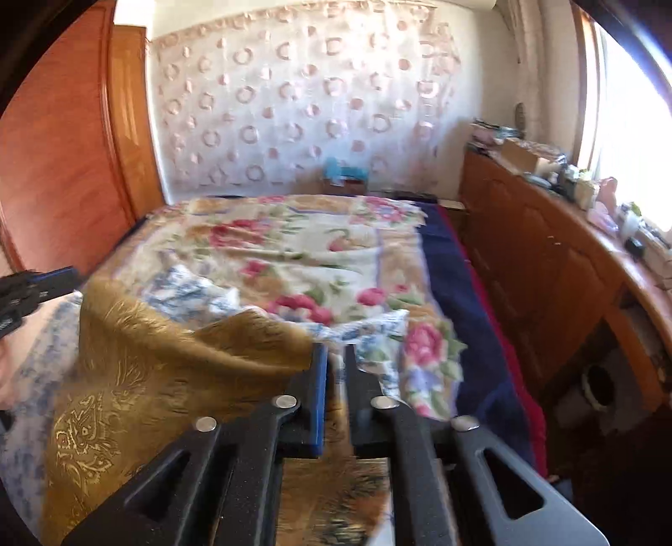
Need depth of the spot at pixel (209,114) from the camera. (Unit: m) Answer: approx. 1.44 m
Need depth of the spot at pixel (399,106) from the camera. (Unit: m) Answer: approx. 1.38 m
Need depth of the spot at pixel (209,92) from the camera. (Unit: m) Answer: approx. 1.32 m
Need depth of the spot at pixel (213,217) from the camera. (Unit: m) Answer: approx. 1.05 m
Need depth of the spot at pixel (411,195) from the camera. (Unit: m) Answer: approx. 1.70 m
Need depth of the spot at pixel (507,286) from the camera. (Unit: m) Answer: approx. 1.16 m
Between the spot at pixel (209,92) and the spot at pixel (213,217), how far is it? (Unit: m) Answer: approx. 1.17 m
